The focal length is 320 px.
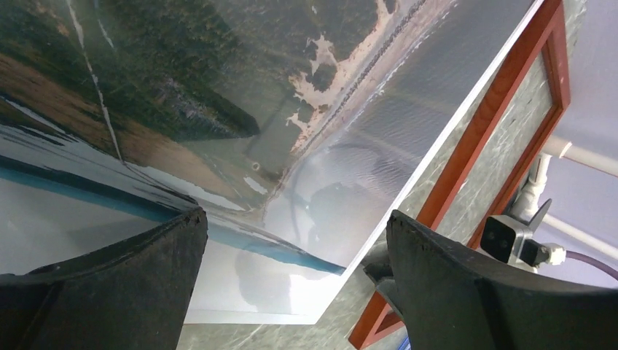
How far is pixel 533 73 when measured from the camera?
0.398 m

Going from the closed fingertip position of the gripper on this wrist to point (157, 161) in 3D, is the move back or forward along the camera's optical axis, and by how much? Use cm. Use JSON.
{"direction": "back", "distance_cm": 2.3}

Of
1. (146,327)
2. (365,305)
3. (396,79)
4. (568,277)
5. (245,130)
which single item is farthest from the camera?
(568,277)

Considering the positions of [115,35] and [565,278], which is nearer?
[115,35]

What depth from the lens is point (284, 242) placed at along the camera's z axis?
20.4cm

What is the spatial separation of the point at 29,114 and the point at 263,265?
0.143 m

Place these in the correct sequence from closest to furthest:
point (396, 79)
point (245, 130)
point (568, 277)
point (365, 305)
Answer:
point (245, 130)
point (396, 79)
point (365, 305)
point (568, 277)

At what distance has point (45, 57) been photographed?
91mm

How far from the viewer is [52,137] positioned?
10.1 cm

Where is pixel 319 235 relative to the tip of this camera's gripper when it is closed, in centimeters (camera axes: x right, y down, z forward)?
(1.4, 2.5, 7.9)

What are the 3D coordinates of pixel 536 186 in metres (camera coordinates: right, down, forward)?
(0.507, 0.021, 0.692)

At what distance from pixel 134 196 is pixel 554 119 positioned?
656 mm

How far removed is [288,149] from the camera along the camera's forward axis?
0.168 metres

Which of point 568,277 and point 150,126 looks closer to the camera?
point 150,126

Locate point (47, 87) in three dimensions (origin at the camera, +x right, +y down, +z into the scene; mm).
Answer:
(-79, -27, 94)

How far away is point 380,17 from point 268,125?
0.086 meters

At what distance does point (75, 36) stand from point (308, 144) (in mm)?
112

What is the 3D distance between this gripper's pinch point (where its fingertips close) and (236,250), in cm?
5.0

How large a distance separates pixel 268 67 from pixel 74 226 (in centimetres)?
9.9

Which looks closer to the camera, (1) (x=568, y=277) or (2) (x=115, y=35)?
(2) (x=115, y=35)

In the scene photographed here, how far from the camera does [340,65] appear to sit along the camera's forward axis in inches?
6.46

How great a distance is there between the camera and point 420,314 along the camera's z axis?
0.102 m

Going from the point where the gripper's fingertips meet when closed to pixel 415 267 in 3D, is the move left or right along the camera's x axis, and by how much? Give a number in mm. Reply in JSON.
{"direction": "right", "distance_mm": 43}

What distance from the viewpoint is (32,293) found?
0.181 ft

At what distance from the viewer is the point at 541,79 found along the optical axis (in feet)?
1.412

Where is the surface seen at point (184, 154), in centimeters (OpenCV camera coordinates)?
(-5.2, -1.0, 13.1)
